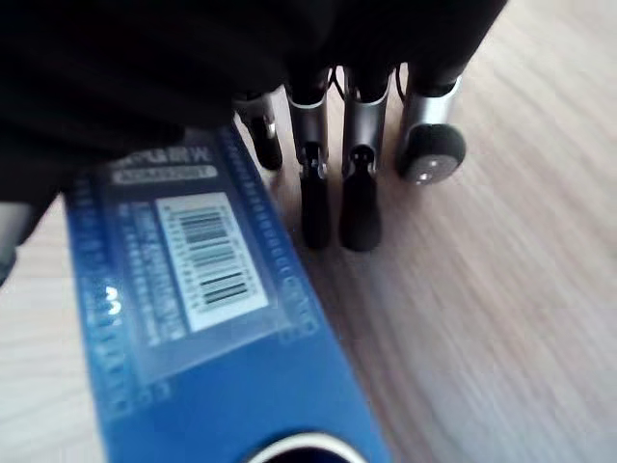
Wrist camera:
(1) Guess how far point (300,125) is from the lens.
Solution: 14.6 cm
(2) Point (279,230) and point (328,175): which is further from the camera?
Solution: point (328,175)
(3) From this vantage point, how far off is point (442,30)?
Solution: 7.1 cm
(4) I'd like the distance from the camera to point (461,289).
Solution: 15.4 cm
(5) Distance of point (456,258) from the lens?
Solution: 15.8 cm
